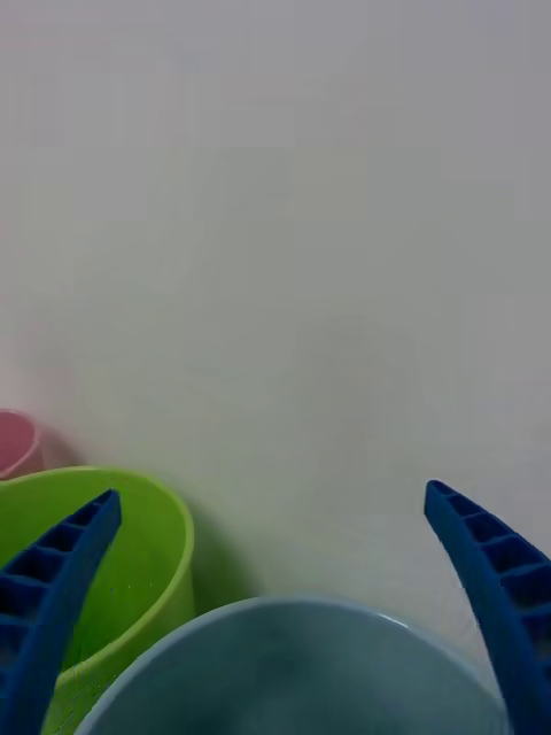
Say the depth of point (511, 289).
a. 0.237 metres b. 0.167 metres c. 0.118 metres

b

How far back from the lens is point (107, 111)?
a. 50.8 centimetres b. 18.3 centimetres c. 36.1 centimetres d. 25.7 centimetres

d

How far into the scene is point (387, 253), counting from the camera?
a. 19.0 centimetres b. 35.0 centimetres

a

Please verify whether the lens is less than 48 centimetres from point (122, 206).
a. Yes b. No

a

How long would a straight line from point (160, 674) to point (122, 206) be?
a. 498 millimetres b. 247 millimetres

b

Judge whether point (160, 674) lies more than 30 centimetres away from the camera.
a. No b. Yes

a

